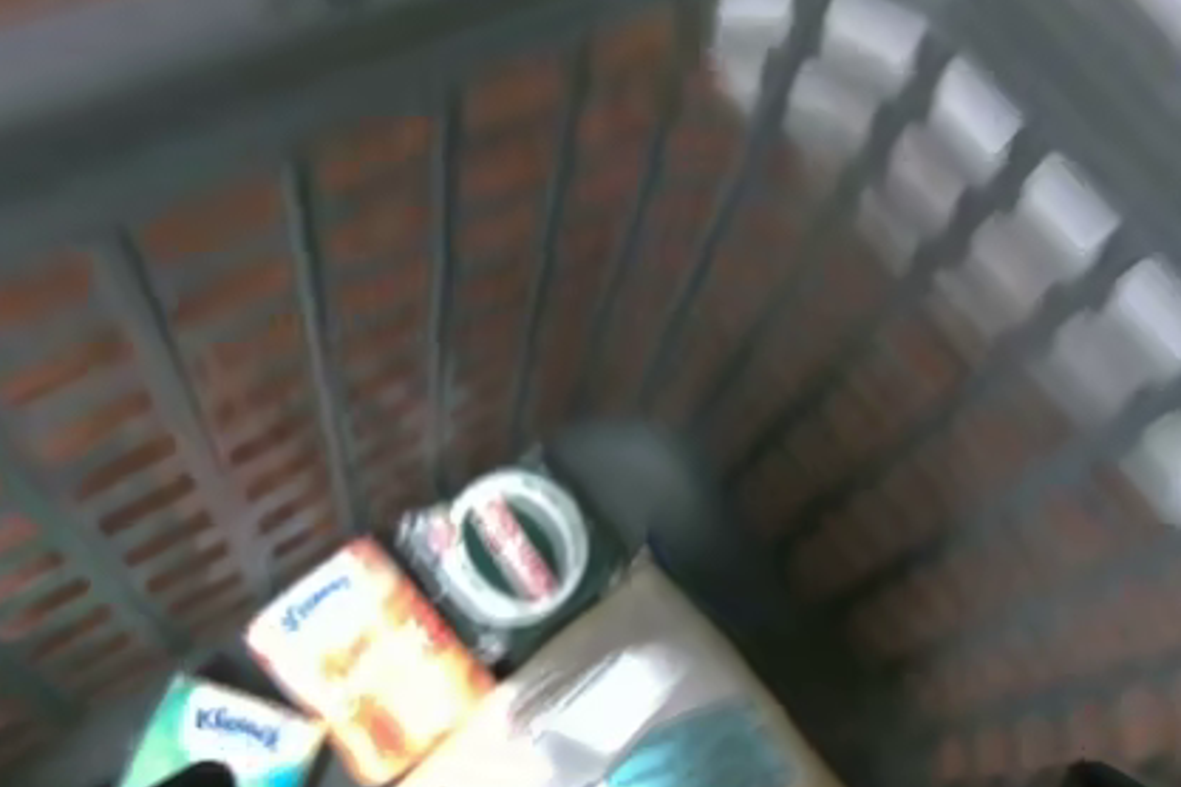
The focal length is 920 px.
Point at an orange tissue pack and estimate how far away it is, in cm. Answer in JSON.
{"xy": [372, 655], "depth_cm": 33.1}
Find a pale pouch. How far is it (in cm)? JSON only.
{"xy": [607, 760], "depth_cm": 34.4}
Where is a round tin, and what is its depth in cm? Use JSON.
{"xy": [511, 536], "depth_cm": 37.0}
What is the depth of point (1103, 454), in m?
0.256
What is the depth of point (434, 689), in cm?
33.3
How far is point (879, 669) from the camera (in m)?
0.381
